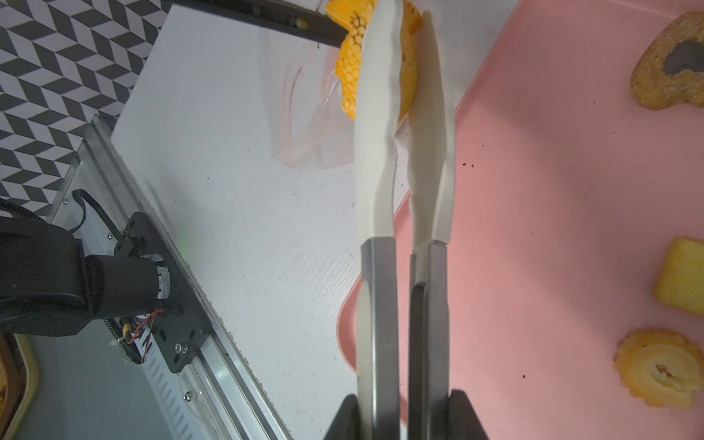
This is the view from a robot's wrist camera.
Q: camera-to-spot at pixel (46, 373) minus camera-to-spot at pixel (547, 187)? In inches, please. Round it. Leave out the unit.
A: 12
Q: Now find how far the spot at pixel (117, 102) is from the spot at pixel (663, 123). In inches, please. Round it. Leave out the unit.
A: 28
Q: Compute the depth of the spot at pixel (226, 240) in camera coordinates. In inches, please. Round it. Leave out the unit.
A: 13
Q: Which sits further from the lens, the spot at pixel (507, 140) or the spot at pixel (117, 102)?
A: spot at pixel (117, 102)
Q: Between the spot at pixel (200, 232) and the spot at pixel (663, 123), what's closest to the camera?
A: spot at pixel (663, 123)
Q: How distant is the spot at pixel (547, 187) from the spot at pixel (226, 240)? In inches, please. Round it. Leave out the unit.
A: 12
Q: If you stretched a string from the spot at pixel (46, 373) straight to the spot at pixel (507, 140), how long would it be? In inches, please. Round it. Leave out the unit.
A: 27
